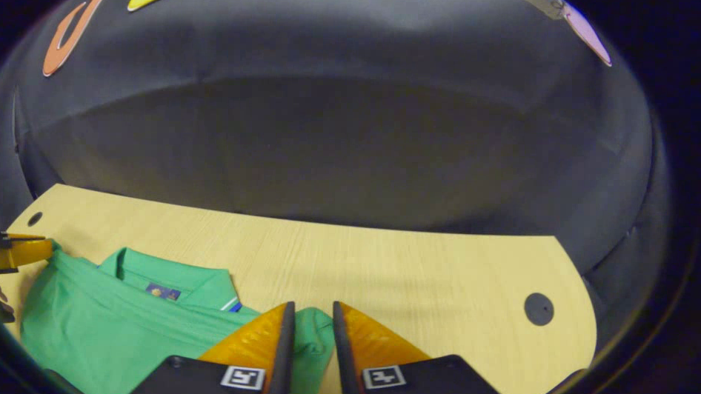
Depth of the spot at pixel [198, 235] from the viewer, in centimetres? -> 23.0 centimetres
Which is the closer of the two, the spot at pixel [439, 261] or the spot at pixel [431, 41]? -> the spot at pixel [431, 41]
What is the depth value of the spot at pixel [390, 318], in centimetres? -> 17.6 centimetres
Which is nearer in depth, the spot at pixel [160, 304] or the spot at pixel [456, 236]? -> the spot at pixel [160, 304]
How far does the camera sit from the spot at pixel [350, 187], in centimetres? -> 25.1 centimetres
